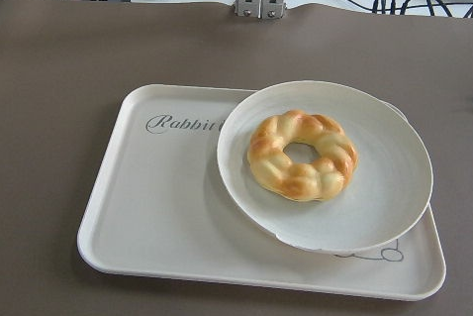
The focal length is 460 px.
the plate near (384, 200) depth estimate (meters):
0.425
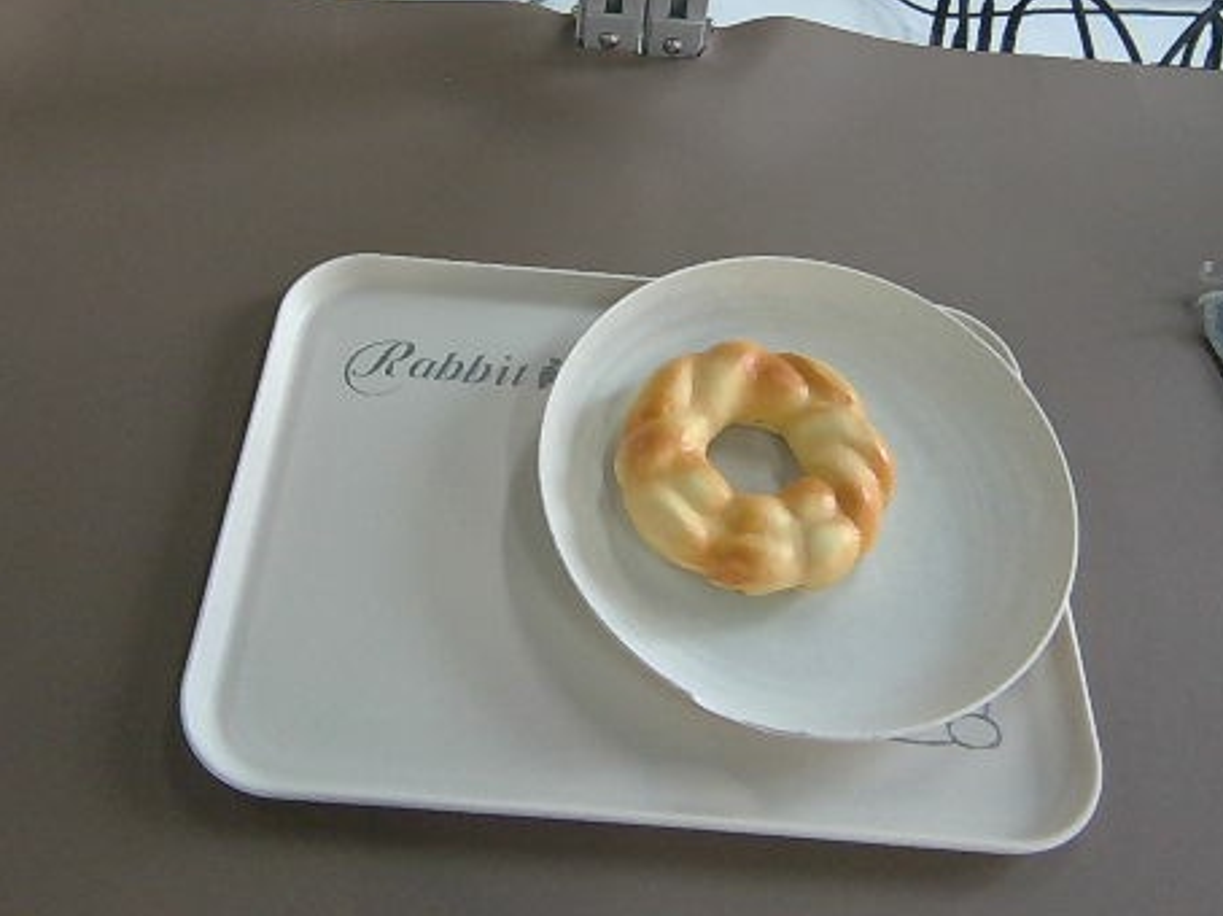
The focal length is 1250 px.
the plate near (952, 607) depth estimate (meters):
0.455
